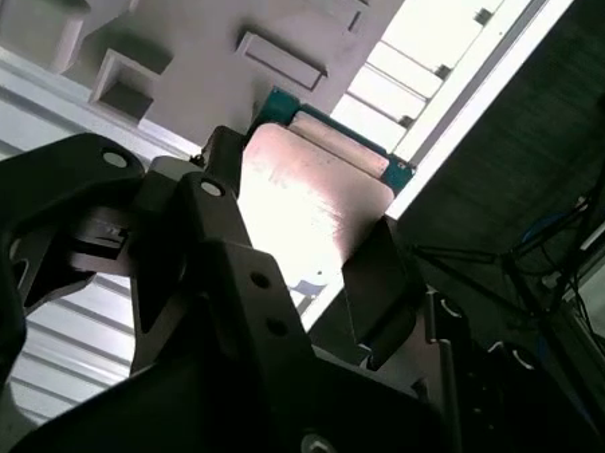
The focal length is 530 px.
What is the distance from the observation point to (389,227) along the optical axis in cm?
15.0

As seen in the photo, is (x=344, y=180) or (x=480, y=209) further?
(x=480, y=209)

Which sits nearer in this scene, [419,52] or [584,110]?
[419,52]

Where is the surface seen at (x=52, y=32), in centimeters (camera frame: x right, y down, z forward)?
(-9.4, -7.3, 19.4)

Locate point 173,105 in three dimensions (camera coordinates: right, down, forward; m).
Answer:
(-0.087, -0.082, 0.353)

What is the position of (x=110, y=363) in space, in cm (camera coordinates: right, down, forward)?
(-17.9, 12.9, 48.4)

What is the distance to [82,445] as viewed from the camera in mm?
59

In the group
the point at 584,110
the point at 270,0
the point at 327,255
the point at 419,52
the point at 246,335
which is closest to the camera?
the point at 246,335

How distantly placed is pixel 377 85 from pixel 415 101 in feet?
0.09

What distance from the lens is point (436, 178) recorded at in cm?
132.7

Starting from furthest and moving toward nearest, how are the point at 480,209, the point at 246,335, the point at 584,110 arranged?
the point at 480,209
the point at 584,110
the point at 246,335

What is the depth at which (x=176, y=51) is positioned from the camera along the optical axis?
33.4 cm

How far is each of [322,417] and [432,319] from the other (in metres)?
0.05

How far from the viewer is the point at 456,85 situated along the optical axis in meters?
0.36

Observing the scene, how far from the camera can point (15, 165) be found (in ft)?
0.29

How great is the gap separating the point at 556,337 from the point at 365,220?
106.6cm

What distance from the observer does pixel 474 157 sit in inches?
51.20

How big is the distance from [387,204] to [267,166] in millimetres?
35

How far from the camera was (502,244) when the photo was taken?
4.704ft

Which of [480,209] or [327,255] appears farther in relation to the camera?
[480,209]

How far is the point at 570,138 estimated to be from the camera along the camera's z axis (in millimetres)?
1286

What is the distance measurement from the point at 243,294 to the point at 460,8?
308mm

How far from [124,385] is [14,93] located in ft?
1.15
